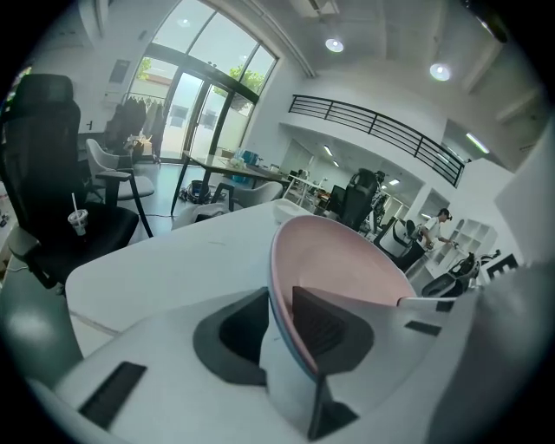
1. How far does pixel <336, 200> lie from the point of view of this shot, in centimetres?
308.3 centimetres, roughly.
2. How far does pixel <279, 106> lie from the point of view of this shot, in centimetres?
Somewhere near 379.7 centimetres.
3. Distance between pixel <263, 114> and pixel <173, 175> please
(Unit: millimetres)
Just about 3445 millimetres.
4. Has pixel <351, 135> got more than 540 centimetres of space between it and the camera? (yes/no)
No
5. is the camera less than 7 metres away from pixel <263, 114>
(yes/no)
Yes
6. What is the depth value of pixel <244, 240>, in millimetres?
Pixel <244, 240> sits about 257 millimetres away.
